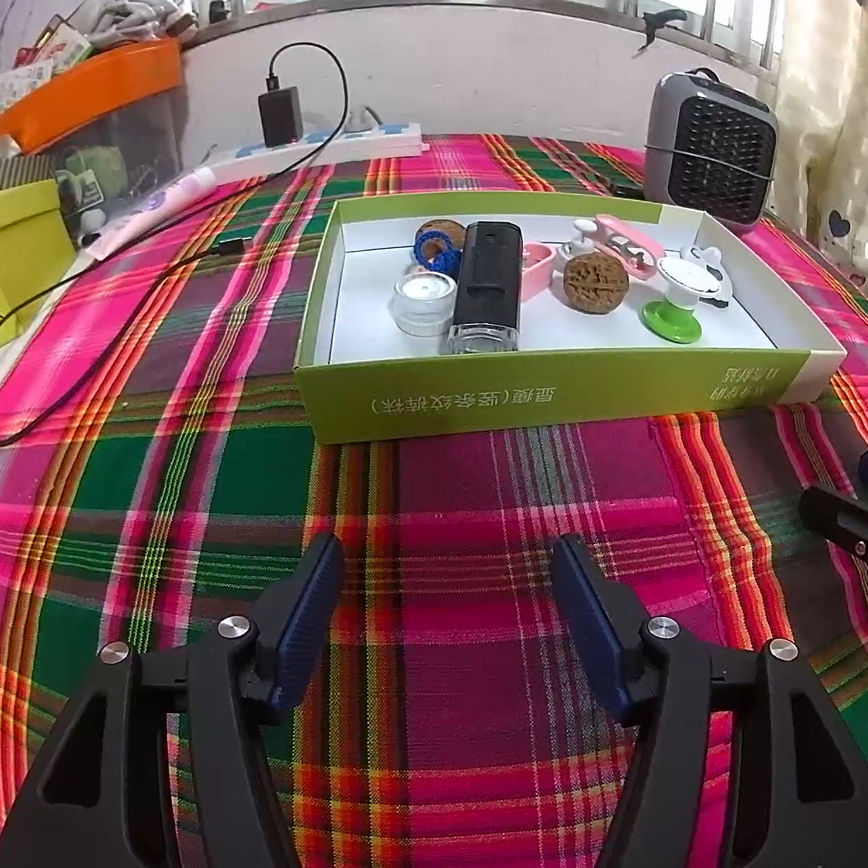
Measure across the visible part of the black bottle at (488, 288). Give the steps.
True size ≈ 2.5 cm
Endpoints: (457, 286), (521, 291)
Size in pixels = √((521 - 457)² + (291 - 286)²) = 64 px
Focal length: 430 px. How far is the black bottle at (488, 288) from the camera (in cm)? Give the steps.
Distance = focal length × true size / size in pixels = 430 × 2.5 / 64 = 16.8 cm
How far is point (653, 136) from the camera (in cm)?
25.3
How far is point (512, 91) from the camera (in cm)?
46.5
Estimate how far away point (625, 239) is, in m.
0.214
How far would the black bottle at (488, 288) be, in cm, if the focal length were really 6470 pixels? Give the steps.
Distance = focal length × true size / size in pixels = 6470 × 2.5 / 64 = 252.7 cm
